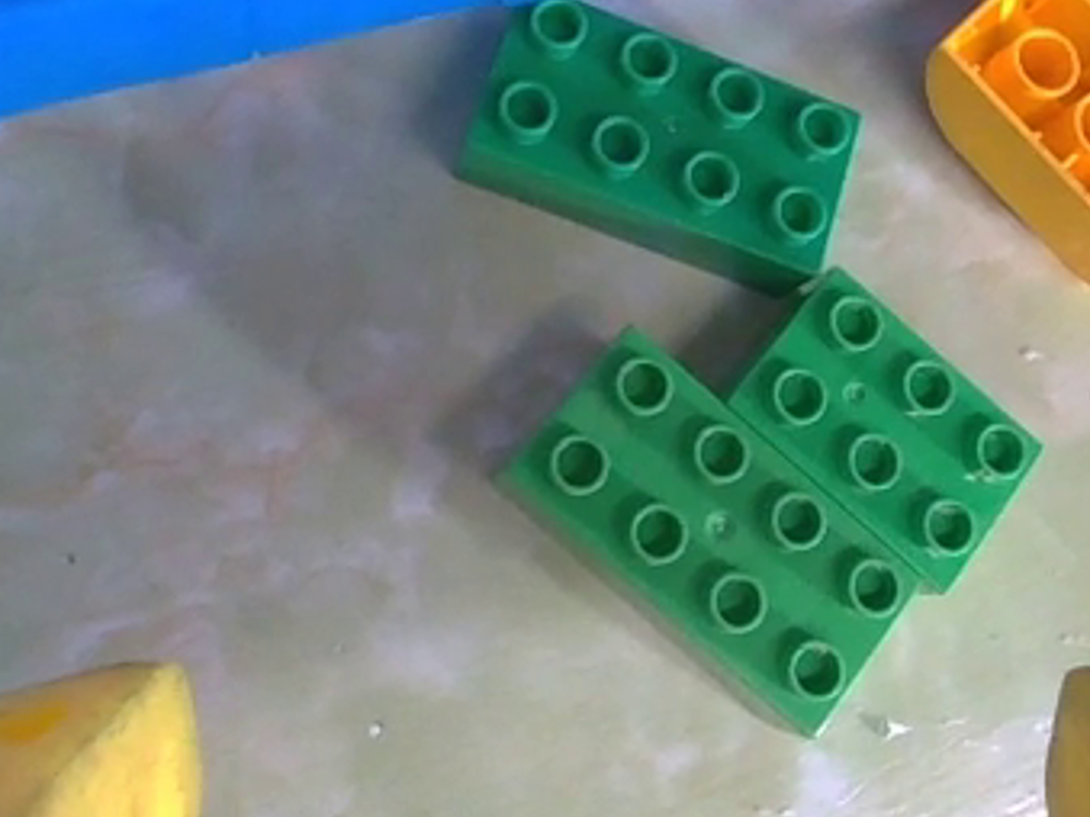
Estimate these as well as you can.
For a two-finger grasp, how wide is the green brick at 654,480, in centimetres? 3.2 cm
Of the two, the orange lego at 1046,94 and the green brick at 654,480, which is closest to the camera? The green brick
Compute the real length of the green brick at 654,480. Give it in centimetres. 6.2 cm
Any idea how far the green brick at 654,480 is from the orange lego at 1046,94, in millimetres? 101 mm
